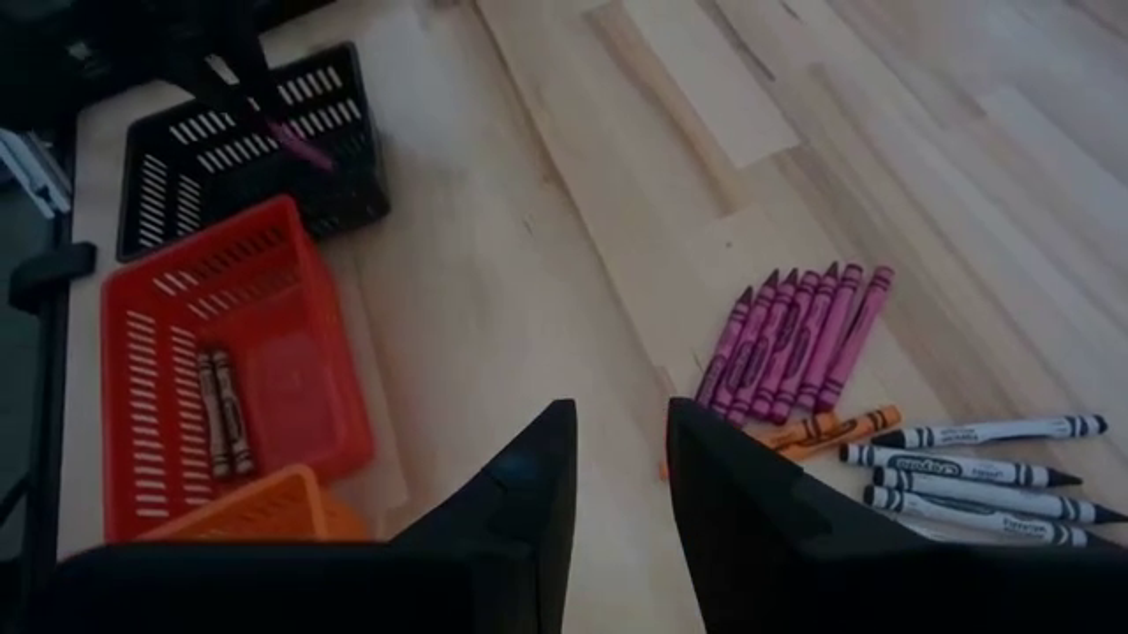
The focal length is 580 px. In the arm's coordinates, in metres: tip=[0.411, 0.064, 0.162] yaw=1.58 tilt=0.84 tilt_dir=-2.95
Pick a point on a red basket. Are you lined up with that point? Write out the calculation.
Red basket: pixel (159, 317)
Spot straight below the gripper: (664, 526)
Error right in the picture ≈ -0.272 m
Error up in the picture ≈ 0.111 m
Picture right, in the arm's axes = (cos(yaw), sin(yaw)) = (cos(1.58), sin(1.58)) = (-0.009, 1.000)
Picture up, in the arm's axes = (-sin(yaw), cos(yaw)) = (-1.000, -0.009)
Move = error right × picture right + error up × picture up = -0.272 × (-0.009, 1.000) + 0.111 × (-1.000, -0.009) = (-0.109, -0.273) m
New position = tip + move = (0.411, 0.064) + (-0.109, -0.273) = (0.302, -0.209) m
Length of the move = √((-0.109)² + (-0.273)²) = 0.294 m
Lined up (within 0.02 m)? 0.294 ≥ 0.02, so no
